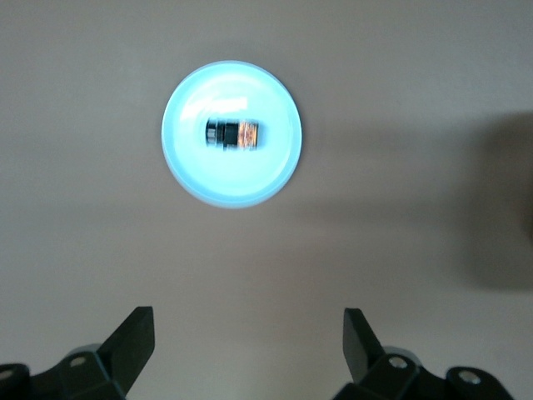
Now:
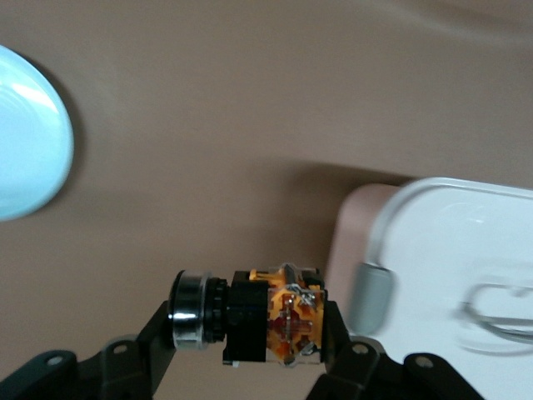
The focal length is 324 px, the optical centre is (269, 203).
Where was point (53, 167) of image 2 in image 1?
[286, 156]
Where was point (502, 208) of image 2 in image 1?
out of view
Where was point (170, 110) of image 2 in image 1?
[375, 90]
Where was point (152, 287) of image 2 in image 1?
[368, 249]
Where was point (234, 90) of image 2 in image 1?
[433, 59]
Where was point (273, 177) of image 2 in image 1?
[475, 135]
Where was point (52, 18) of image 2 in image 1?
[275, 33]
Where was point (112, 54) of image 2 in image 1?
[324, 51]
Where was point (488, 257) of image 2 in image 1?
out of view
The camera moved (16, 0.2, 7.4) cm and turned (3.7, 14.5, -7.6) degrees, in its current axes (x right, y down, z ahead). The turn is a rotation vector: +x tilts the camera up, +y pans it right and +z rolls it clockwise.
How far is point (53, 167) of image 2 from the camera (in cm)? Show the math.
In image 1: (286, 156)
Lens distortion: small
With the camera's turn undone = (286, 156) rotated by (-3.7, -14.5, 7.6) degrees = (208, 174)
Parallax in x = 208 - 53 = 155 px
Pixels from centre = 208 - 269 = -61 px
Depth = (focal length * move right - pixels from centre * move ahead) / parallax = (324 * 16 - (-61) * 7.4) / 155 = (5184 - (-451.4)) / 155 = 5635.4 / 155 = 36.4 cm
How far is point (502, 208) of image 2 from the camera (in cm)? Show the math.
In image 1: out of view, so can't triangulate
Depth by eye ≈ 29.3 cm
